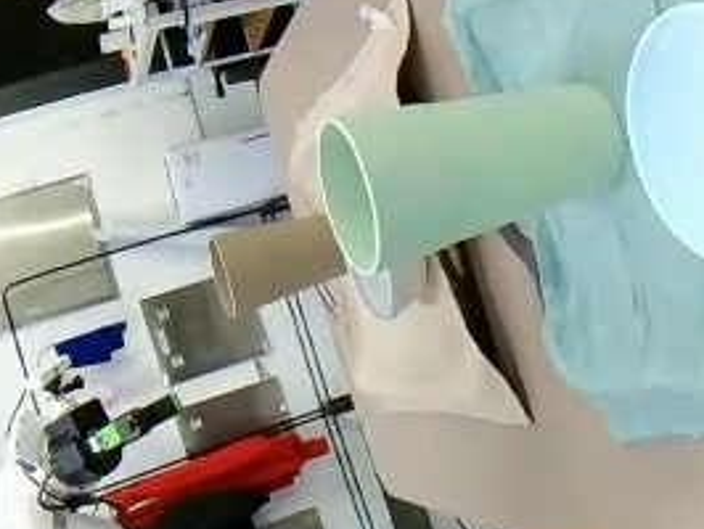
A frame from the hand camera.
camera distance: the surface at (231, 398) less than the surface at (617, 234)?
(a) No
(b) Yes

(a) No

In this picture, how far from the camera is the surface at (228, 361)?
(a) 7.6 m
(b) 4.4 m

(b) 4.4 m

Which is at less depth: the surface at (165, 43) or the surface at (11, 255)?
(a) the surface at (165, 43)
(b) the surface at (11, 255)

(a) the surface at (165, 43)

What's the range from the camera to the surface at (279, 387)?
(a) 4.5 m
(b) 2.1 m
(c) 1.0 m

(a) 4.5 m

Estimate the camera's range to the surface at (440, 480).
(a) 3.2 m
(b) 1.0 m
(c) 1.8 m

(b) 1.0 m

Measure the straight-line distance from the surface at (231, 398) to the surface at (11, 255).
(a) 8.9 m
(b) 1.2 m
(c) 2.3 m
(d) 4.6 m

(b) 1.2 m

